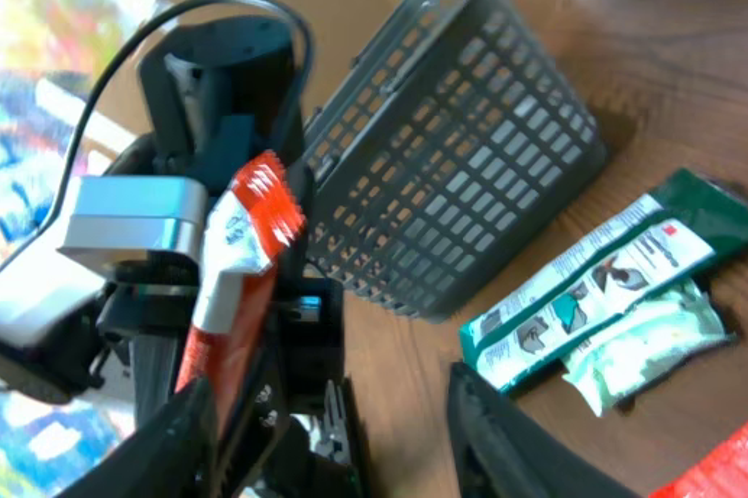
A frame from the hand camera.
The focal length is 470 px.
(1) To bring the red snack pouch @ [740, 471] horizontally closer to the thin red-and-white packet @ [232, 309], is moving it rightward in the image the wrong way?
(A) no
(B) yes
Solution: (B)
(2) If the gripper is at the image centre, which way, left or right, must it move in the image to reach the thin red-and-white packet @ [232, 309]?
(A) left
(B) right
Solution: (A)
